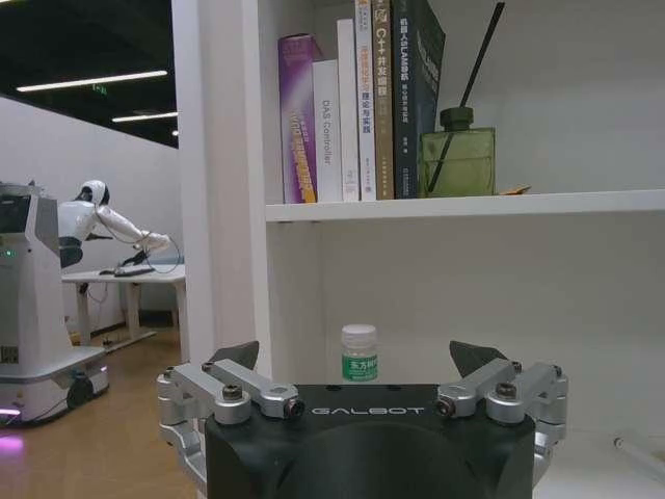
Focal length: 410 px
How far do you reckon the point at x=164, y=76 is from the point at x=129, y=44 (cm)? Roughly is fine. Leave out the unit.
73
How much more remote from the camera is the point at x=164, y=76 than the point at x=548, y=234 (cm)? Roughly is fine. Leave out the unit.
544
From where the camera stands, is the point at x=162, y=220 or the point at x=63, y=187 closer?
point at x=63, y=187
